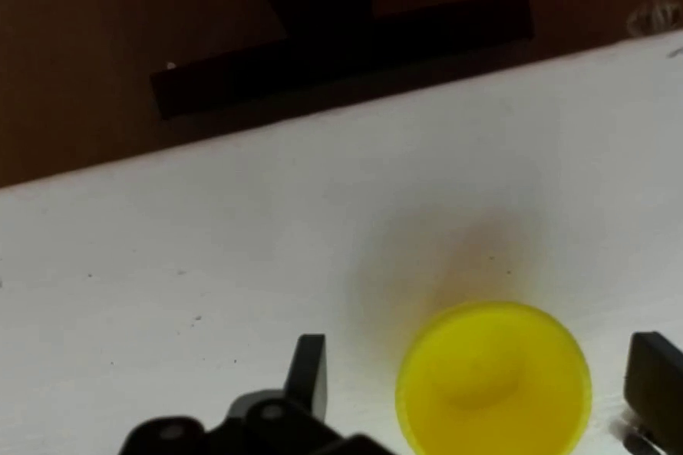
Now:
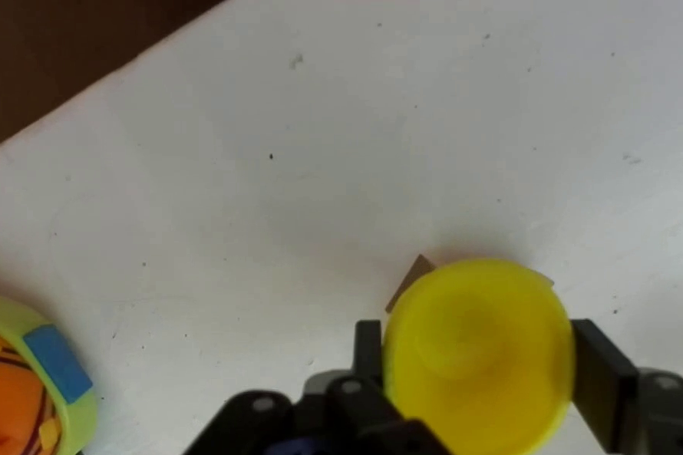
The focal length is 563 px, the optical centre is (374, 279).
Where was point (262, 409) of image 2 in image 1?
on the gripper
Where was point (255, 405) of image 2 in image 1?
on the gripper
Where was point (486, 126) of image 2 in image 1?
[168, 407]
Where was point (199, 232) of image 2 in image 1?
out of view
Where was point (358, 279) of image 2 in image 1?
out of view
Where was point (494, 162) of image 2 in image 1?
hidden
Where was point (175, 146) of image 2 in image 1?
out of view
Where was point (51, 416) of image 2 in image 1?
out of view
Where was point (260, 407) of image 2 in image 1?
on the gripper
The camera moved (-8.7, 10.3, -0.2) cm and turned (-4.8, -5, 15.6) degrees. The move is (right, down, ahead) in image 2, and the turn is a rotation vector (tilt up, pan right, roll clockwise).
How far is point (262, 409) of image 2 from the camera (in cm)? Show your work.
Match in image 1: it moves with the camera, so can't triangulate
Depth ≈ 11.4 cm
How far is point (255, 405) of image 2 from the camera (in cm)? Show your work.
Match in image 1: it moves with the camera, so can't triangulate
Depth ≈ 11.5 cm
